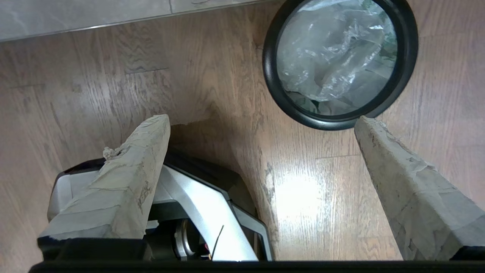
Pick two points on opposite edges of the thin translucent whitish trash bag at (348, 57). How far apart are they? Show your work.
Physical size ≈ 16.6 cm
Endpoints: (277, 57), (395, 57)
Apparent size = 395 - 277 = 118 px
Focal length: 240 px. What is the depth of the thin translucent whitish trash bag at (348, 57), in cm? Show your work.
Distance from the camera = focal length * physical size / apparent size = 240 * 16.6 / 118 = 33.8 cm
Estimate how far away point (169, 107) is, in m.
0.722
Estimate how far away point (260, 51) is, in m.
0.652
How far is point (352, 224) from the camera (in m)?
0.789
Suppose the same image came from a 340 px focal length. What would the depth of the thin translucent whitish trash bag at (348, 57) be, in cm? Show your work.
Distance from the camera = focal length * physical size / apparent size = 340 * 16.6 / 118 = 47.8 cm
